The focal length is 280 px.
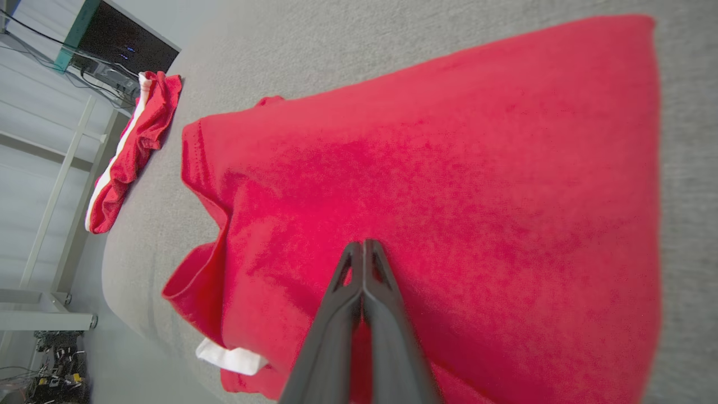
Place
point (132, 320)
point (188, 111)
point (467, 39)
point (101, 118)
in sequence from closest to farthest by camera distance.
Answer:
1. point (467, 39)
2. point (132, 320)
3. point (188, 111)
4. point (101, 118)

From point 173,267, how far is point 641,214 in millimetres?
293

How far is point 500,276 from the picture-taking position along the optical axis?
8.1 cm

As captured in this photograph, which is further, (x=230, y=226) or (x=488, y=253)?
(x=230, y=226)

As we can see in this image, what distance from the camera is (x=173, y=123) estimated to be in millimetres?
336

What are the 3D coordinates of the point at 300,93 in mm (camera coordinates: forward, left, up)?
(192, 40, 74)

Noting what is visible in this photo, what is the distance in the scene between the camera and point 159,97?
1.178 feet

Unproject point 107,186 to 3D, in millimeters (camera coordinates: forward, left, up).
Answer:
(415, 384, 22)

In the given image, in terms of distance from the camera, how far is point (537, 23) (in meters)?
0.110

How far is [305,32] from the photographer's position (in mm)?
217

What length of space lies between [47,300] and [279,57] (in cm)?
244.6

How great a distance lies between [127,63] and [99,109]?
39.99 inches

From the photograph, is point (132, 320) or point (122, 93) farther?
point (122, 93)

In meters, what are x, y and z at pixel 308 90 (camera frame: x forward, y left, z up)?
(0.187, 0.033, 0.075)

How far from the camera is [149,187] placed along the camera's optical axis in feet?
1.069

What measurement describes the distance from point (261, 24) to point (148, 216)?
0.781 feet

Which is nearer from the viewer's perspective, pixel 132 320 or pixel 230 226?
pixel 230 226

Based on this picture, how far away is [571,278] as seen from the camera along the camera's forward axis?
73mm

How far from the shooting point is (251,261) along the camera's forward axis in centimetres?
12.7

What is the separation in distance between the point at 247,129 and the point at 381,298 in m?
0.105

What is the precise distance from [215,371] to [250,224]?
112 millimetres

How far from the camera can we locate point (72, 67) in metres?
1.113

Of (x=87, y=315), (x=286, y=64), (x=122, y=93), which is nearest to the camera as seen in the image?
(x=286, y=64)
